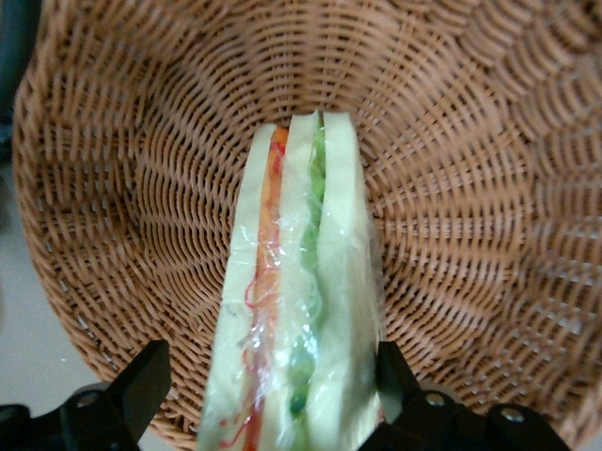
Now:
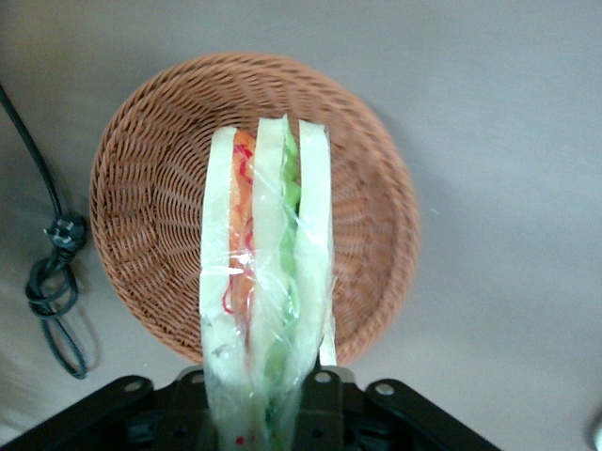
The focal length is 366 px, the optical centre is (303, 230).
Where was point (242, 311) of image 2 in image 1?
moved
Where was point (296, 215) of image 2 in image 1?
moved
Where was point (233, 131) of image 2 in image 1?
moved
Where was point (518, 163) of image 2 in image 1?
out of view
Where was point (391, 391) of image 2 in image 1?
on the gripper
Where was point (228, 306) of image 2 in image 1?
moved
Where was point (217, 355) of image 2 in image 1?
moved
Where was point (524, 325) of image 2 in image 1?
out of view
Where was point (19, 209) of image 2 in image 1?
out of view
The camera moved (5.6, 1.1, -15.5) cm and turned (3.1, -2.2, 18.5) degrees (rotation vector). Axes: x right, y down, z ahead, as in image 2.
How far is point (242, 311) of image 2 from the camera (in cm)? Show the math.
In image 1: it moved, so can't triangulate
Depth: about 11.4 cm
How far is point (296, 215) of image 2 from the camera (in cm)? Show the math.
In image 1: it moved, so can't triangulate
Depth: about 12.5 cm
